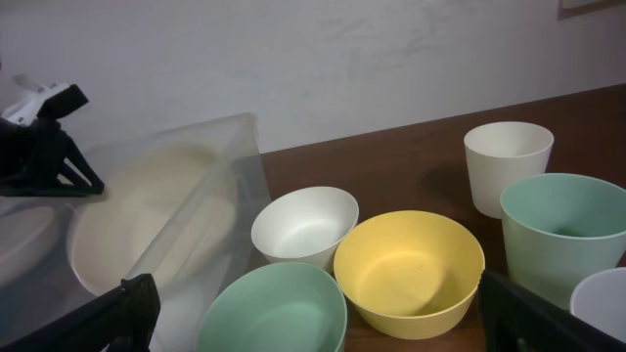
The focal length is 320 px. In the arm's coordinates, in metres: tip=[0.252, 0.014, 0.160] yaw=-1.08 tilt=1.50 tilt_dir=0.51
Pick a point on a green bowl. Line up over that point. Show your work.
Green bowl: at (277, 313)
Where the gripper would land: below the picture
Offset right in the picture ≈ -0.074 m
Offset up in the picture ≈ 0.130 m
Picture right, in the arm's axes = (cos(yaw), sin(yaw)) = (cos(-1.08), sin(-1.08)) = (0.471, -0.882)
Picture up, in the arm's axes = (-sin(yaw), cos(yaw)) = (0.882, 0.471)
Move = offset right * picture right + offset up * picture up = -0.074 * (0.471, -0.882) + 0.130 * (0.882, 0.471) = (0.080, 0.126) m
Target = tip + move = (0.252, 0.014) + (0.080, 0.126) = (0.332, 0.140) m
Length of the move = sqrt(0.080^2 + 0.126^2) = 0.149 m
Lined up before moving (within 0.02 m)? 0.149 >= 0.02, so no
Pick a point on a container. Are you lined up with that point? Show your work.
Container: at (563, 208)
Where the gripper would land: below the picture
Offset right in the picture ≈ 0.182 m
Offset up in the picture ≈ 0.146 m
Picture right, in the arm's axes = (cos(yaw), sin(yaw)) = (cos(-1.08), sin(-1.08)) = (0.471, -0.882)
Picture up, in the arm's axes = (-sin(yaw), cos(yaw)) = (0.882, 0.471)
Move = offset right * picture right + offset up * picture up = 0.182 * (0.471, -0.882) + 0.146 * (0.882, 0.471) = (0.214, -0.092) m
Target = tip + move = (0.252, 0.014) + (0.214, -0.092) = (0.466, -0.078) m
Length of the move = sqrt(0.214^2 + (-0.092)^2) = 0.233 m
Lined up (within 0.02 m)? 0.233 >= 0.02, so no
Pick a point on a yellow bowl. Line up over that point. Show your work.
Yellow bowl: at (409, 257)
Where the gripper would land: below the picture
Offset right in the picture ≈ 0.059 m
Offset up in the picture ≈ 0.172 m
Picture right, in the arm's axes = (cos(yaw), sin(yaw)) = (cos(-1.08), sin(-1.08)) = (0.471, -0.882)
Picture up, in the arm's axes = (-sin(yaw), cos(yaw)) = (0.882, 0.471)
Move = offset right * picture right + offset up * picture up = 0.059 * (0.471, -0.882) + 0.172 * (0.882, 0.471) = (0.179, 0.029) m
Target = tip + move = (0.252, 0.014) + (0.179, 0.029) = (0.431, 0.043) m
Length of the move = sqrt(0.179^2 + 0.029^2) = 0.181 m
Lined up before moving (within 0.02 m)? 0.181 >= 0.02, so no
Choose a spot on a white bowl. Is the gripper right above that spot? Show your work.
White bowl: at (303, 225)
Where the gripper would land: below the picture
Offset right in the picture ≈ -0.052 m
Offset up in the picture ≈ 0.256 m
Picture right, in the arm's axes = (cos(yaw), sin(yaw)) = (cos(-1.08), sin(-1.08)) = (0.471, -0.882)
Picture up, in the arm's axes = (-sin(yaw), cos(yaw)) = (0.882, 0.471)
Move = offset right * picture right + offset up * picture up = -0.052 * (0.471, -0.882) + 0.256 * (0.882, 0.471) = (0.201, 0.166) m
Target = tip + move = (0.252, 0.014) + (0.201, 0.166) = (0.453, 0.180) m
Length of the move = sqrt(0.201^2 + 0.166^2) = 0.261 m
Lined up (within 0.02 m)? 0.261 >= 0.02, so no
